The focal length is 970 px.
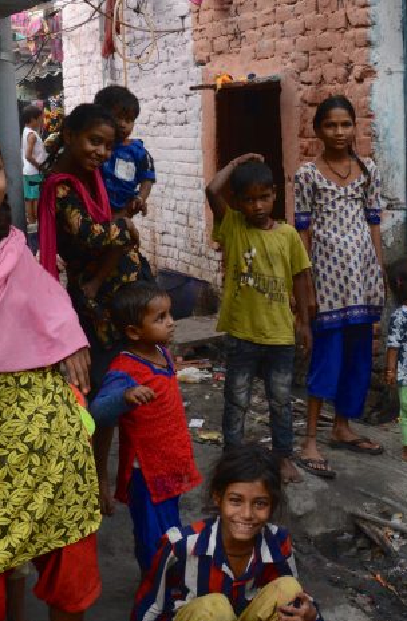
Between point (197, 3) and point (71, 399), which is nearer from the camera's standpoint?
point (71, 399)

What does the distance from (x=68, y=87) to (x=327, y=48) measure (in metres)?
6.93

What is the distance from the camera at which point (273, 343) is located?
15.1 feet

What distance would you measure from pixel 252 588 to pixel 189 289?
5671 mm

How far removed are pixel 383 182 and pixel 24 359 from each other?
3.74 m

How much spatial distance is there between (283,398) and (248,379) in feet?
0.65

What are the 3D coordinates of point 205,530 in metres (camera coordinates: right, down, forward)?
(0.01, 0.71, 3.18)

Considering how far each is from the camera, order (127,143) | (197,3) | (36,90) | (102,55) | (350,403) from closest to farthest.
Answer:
(127,143), (350,403), (197,3), (102,55), (36,90)

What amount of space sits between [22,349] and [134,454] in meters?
0.97

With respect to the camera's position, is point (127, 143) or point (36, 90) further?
point (36, 90)

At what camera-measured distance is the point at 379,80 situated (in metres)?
5.75

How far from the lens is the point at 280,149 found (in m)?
7.97

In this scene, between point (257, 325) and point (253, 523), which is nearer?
point (253, 523)

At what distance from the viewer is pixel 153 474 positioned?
136 inches

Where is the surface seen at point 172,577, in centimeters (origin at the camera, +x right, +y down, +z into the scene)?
(-10, 86, 316)

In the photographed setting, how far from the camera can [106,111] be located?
3887mm

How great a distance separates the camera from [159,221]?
954 cm

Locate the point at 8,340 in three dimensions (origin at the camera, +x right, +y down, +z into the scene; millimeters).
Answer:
(-511, 79, 2613)

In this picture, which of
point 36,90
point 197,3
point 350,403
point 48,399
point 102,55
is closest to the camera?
point 48,399

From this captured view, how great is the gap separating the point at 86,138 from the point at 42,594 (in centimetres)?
174

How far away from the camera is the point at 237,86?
750 cm

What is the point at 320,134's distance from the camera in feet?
16.5

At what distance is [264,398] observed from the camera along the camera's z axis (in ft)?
21.7
